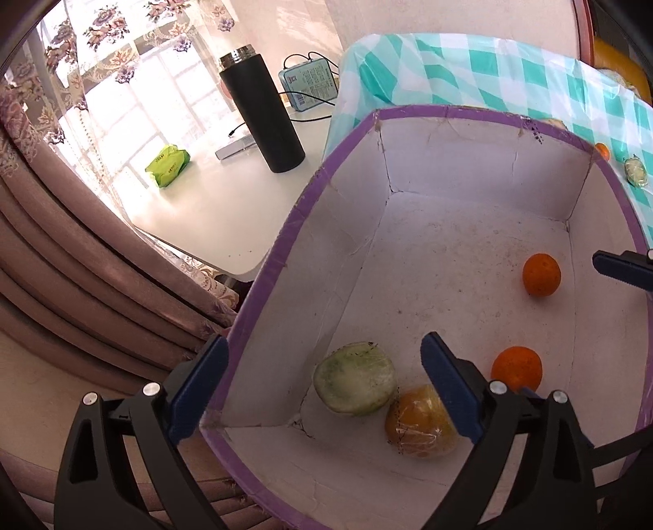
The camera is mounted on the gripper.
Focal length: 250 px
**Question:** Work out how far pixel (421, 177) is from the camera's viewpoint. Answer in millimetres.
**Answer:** Pixel (421, 177) sits about 271 mm away.

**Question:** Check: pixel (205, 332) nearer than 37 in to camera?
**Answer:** Yep.

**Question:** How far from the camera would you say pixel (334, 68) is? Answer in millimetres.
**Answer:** It's about 550 mm away.

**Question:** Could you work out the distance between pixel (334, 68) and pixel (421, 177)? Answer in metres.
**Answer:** Close to 0.546 m.

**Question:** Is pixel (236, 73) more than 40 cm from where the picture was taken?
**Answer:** Nope.

